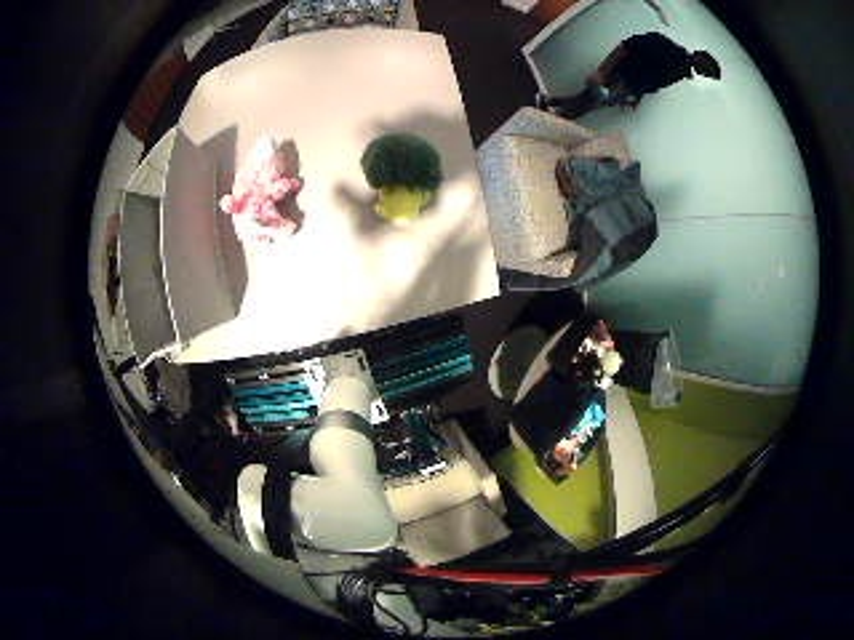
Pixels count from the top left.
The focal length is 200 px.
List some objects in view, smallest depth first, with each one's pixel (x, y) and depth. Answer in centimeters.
1. green broccoli plush toy: [406, 172], 29.4 cm
2. beige fabric armchair: [529, 217], 89.3 cm

